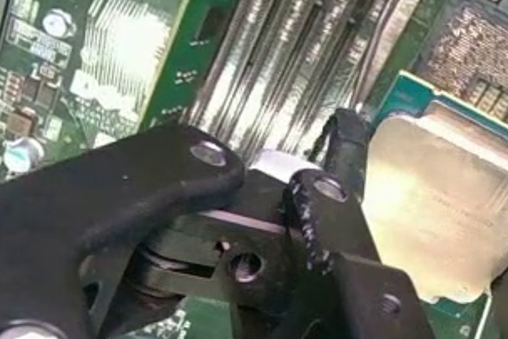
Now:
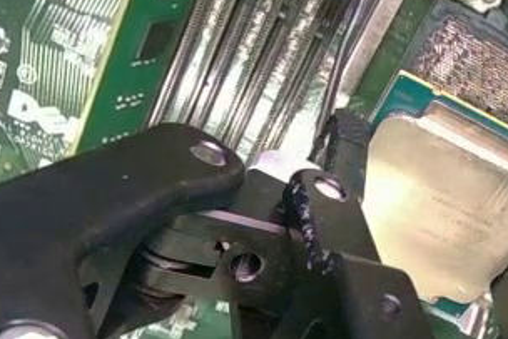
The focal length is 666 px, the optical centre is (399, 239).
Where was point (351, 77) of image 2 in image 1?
[378, 58]
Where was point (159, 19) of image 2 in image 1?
[215, 4]
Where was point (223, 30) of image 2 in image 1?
[266, 16]
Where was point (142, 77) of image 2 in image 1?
[198, 56]
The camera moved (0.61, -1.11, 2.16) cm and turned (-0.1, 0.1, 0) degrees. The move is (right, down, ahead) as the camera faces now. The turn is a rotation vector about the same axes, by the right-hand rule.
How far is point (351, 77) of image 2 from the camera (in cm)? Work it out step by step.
Match in image 1: (378, 58)
Lens distortion: small
Corrected for the turn = (378, 58) rotated by (0.1, -0.1, 0) degrees = (377, 57)
Disparity in x = 377 - 351 = 26 px
Pixels from centre = 377 - 399 = -22 px
Depth = (focal length * move right - pixels from centre * move ahead) / disparity = (666 * 0.61 - (-22) * 2.16) / 26 = (406.26 - (-47.52)) / 26 = 453.78 / 26 = 17.5 cm
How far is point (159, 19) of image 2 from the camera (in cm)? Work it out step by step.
Match in image 1: (215, 4)
Lens distortion: small
Corrected for the turn = (215, 4) rotated by (0.1, -0.1, 0) degrees = (214, 3)
Disparity in x = 214 - 159 = 55 px
Pixels from centre = 214 - 399 = -185 px
Depth = (focal length * move right - pixels from centre * move ahead) / disparity = (666 * 0.61 - (-185) * 2.16) / 55 = (406.26 - (-399.6)) / 55 = 805.86 / 55 = 14.7 cm
